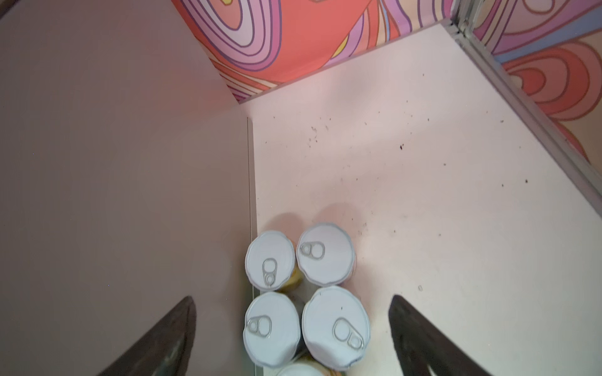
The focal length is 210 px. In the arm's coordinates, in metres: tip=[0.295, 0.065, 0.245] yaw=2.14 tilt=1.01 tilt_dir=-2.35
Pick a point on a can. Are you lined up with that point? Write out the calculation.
Can: pixel (335, 321)
Where the gripper would land if it went straight down: (338, 308)
Offset right in the picture ≈ -0.004 m
Offset up in the picture ≈ -0.013 m
Picture right, in the arm's axes = (cos(yaw), sin(yaw)) = (cos(2.14), sin(2.14)) = (-0.539, 0.842)
Picture up, in the arm's axes = (-sin(yaw), cos(yaw)) = (-0.842, -0.539)
Move = offset right * picture right + offset up * picture up = -0.004 * (-0.539, 0.842) + (-0.013) * (-0.842, -0.539) = (0.013, 0.004) m
New position = tip + move = (0.295, 0.065) + (0.013, 0.004) = (0.308, 0.069) m
Length of the move = sqrt(0.013^2 + 0.004^2) = 0.014 m
Lined up (within 0.02 m)? 0.014 < 0.02, so yes
